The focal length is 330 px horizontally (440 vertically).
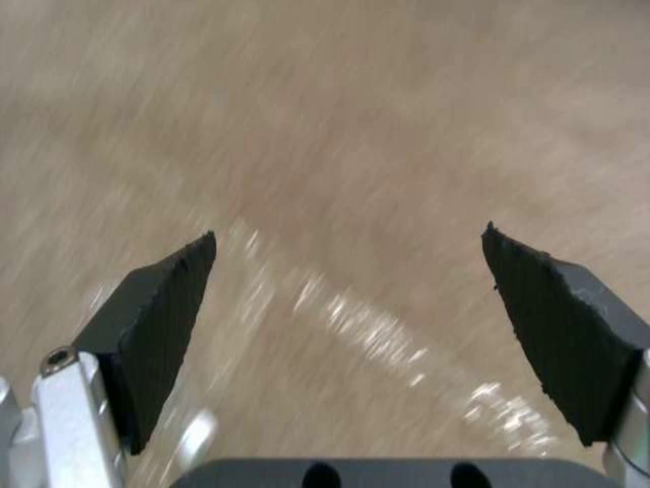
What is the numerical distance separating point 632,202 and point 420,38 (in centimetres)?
41.4

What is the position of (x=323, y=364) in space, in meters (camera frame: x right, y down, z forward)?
(-0.007, 0.111, 0.398)

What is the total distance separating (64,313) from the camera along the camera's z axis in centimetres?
41.0

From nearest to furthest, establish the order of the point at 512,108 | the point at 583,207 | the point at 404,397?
the point at 404,397 → the point at 583,207 → the point at 512,108

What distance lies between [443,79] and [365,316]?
1.292 ft

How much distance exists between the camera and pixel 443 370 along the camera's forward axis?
39.8cm

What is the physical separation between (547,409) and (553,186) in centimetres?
27.6

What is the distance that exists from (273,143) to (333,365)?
289mm

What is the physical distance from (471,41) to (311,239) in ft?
1.542

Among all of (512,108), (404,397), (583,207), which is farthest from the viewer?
(512,108)

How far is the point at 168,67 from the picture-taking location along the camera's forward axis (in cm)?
60.7

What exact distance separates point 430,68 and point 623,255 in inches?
15.03

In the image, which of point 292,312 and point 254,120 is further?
point 254,120

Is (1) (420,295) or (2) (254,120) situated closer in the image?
(1) (420,295)

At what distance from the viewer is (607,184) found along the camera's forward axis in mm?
528

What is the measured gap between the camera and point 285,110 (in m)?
0.570

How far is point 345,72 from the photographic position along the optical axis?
2.010ft

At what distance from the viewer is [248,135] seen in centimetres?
54.4

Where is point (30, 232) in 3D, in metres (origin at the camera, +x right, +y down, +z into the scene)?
(-0.419, -0.011, 0.455)

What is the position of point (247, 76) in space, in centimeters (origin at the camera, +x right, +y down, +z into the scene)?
(-15.0, -22.8, 60.1)

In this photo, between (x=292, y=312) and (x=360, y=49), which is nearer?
(x=292, y=312)

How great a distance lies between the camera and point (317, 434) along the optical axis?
0.366 metres

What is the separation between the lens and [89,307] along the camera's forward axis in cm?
41.3
